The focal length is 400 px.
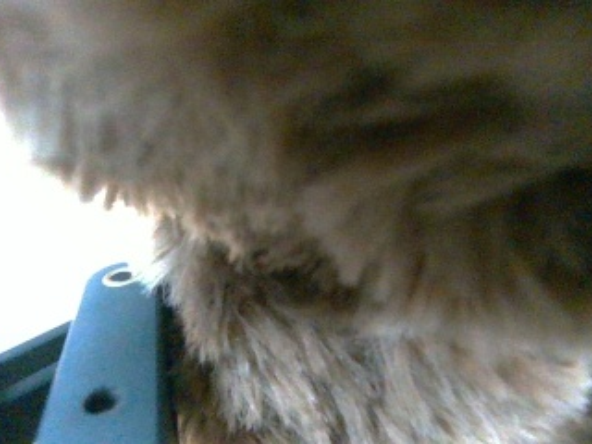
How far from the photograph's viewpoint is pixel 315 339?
6.0 cm

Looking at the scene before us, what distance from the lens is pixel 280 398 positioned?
2.39 inches

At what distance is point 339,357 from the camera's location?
0.06m

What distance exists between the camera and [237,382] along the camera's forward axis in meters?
0.06
